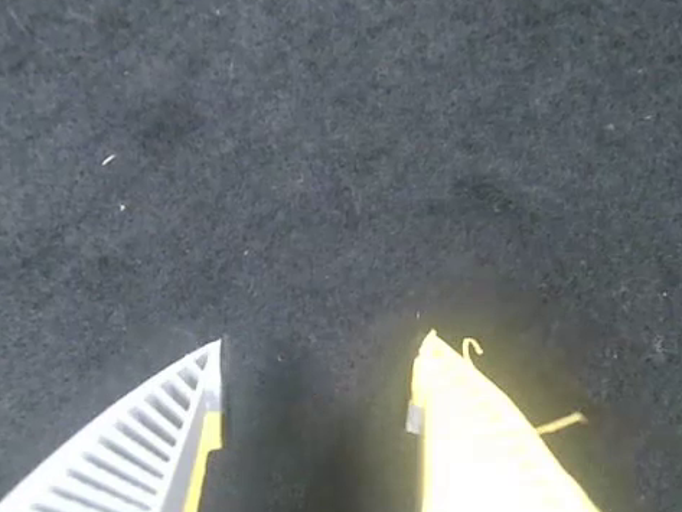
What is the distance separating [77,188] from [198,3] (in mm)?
48

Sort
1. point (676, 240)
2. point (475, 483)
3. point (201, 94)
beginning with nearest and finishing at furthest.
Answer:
1. point (475, 483)
2. point (201, 94)
3. point (676, 240)

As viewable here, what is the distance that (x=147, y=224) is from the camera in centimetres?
13.9

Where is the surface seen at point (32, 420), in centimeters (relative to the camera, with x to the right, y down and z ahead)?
(-6.4, 3.4, 13.3)

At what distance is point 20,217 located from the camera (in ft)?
0.44

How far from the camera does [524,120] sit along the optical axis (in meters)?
0.16

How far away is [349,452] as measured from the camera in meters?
0.15

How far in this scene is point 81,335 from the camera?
0.14 m

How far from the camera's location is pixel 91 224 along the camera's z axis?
13.6 centimetres

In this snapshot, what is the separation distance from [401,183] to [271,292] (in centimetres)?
3.8

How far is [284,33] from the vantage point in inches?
5.74

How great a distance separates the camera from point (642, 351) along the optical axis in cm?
16.3

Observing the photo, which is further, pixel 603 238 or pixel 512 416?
pixel 603 238

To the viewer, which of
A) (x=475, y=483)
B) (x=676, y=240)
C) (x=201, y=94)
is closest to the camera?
(x=475, y=483)

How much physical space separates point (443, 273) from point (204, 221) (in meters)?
0.06

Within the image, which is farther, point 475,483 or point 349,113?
point 349,113

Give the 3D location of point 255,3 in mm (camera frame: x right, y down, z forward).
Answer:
(-19, -55, 145)

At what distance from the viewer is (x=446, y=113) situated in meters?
0.15

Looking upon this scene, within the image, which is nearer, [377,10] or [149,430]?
[149,430]

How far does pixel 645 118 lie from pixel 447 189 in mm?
52

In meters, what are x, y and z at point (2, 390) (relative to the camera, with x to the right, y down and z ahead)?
(-0.070, 0.028, 0.132)

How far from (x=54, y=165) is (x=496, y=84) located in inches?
3.93

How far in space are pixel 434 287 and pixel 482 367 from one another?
0.071 feet
